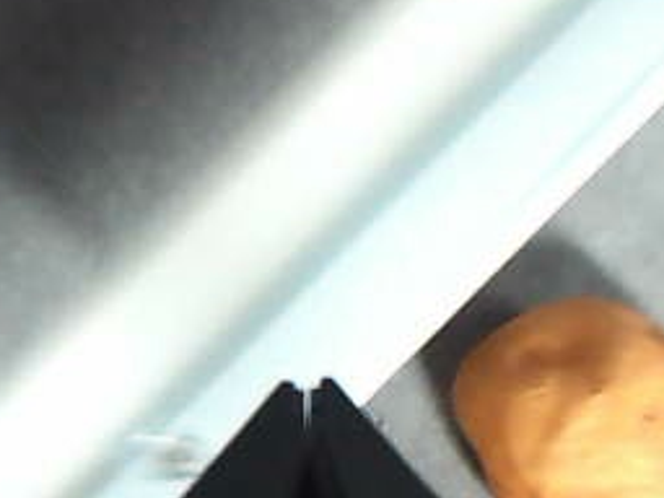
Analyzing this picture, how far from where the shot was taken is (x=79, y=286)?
28.2cm

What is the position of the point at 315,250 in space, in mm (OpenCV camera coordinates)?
(-4, 0, 290)

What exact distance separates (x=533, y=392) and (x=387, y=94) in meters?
0.080

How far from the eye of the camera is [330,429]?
0.358ft

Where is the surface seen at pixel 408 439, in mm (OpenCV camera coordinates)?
(19, 48, 303)

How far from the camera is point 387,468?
0.330 feet

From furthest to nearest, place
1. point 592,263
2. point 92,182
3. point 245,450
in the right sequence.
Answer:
point 592,263 → point 92,182 → point 245,450

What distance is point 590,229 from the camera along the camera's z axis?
12.02 inches

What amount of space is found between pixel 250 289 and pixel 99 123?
2.13 inches

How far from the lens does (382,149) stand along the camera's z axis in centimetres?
29.0

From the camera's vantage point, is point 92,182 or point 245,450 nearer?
point 245,450

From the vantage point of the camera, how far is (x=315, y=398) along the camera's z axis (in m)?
0.117

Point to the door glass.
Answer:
(112,24)

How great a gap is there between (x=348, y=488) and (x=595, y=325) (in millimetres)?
183

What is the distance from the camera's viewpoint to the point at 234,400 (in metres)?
0.278

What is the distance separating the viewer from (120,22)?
0.906ft

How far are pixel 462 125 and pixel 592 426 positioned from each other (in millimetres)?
80
